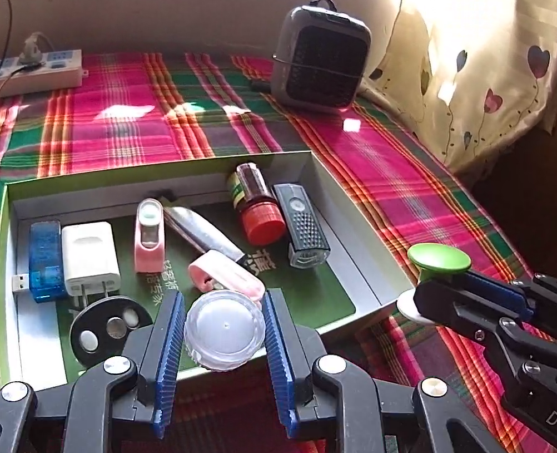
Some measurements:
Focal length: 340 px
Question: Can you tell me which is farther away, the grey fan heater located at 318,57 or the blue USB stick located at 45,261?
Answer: the grey fan heater

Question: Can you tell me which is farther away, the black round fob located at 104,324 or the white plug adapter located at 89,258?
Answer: the white plug adapter

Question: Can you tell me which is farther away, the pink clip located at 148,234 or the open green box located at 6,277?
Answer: the pink clip

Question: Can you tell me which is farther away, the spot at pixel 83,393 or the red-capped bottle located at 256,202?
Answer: the red-capped bottle located at 256,202

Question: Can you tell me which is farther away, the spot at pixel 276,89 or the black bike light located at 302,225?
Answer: the spot at pixel 276,89

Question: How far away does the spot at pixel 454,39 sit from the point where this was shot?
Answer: 50.2 cm

